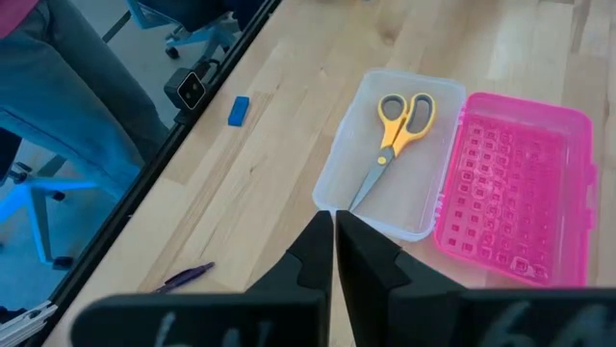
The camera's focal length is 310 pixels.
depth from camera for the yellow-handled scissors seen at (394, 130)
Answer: approximately 0.406 meters
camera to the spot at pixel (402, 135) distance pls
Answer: approximately 0.400 meters
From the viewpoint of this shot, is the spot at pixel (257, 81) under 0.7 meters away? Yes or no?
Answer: yes
